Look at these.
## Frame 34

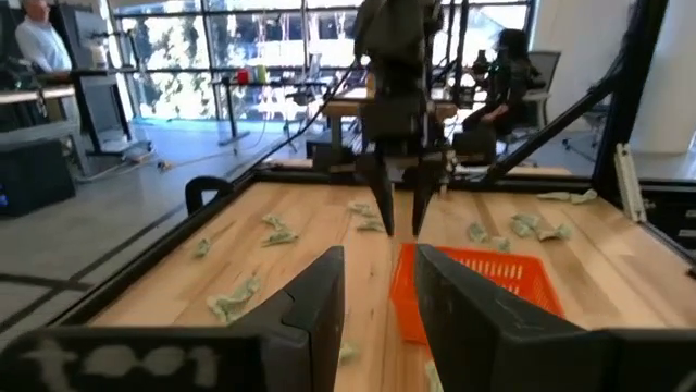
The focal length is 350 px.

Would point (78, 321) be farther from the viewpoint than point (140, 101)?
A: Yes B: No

B

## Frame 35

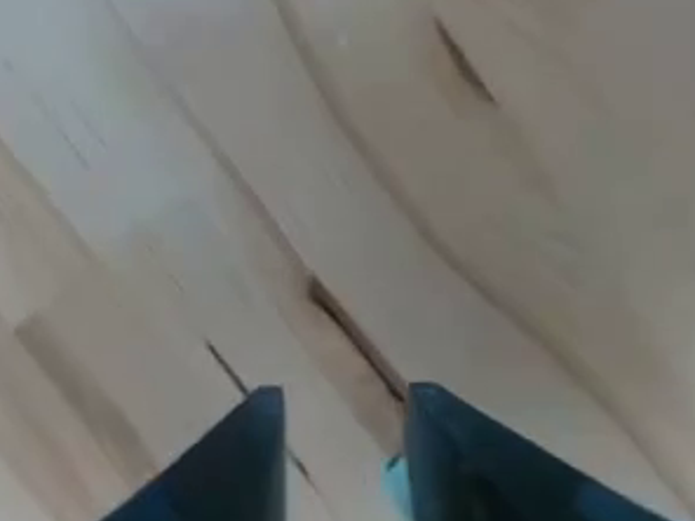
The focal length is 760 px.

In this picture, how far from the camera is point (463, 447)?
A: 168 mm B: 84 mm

B

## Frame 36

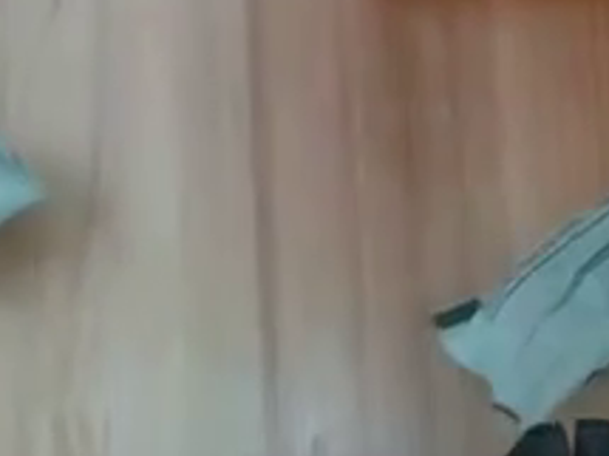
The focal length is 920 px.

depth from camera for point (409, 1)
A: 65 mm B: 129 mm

B

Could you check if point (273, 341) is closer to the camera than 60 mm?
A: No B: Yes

A

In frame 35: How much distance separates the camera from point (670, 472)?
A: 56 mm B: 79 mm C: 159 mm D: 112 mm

D

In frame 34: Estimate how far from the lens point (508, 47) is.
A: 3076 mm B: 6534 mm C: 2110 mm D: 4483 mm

C

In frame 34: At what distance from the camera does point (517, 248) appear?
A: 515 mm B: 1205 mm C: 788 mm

A

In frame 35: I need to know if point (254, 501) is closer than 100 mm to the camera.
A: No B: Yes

B

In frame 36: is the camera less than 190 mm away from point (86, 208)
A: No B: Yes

B

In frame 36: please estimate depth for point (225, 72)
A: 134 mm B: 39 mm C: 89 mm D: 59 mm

A

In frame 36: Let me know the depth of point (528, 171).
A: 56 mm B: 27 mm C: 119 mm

C

